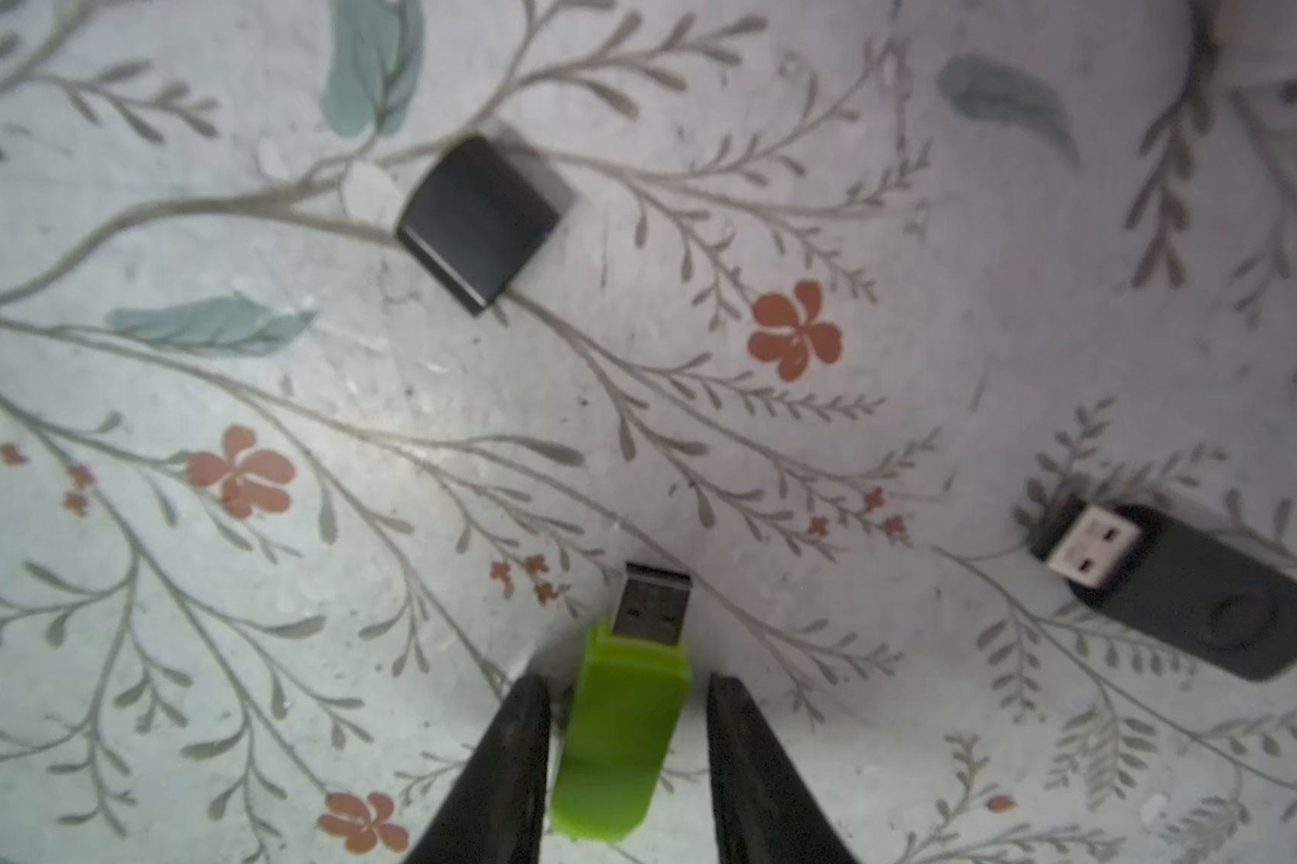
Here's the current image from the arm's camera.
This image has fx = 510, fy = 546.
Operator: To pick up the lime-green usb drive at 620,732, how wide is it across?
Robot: 0.8 inches
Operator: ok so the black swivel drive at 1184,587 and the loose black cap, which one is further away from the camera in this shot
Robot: the black swivel drive
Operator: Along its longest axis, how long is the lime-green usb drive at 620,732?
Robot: 2.0 inches
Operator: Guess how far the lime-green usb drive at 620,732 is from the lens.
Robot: 3.5 inches
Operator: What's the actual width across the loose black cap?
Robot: 0.7 inches
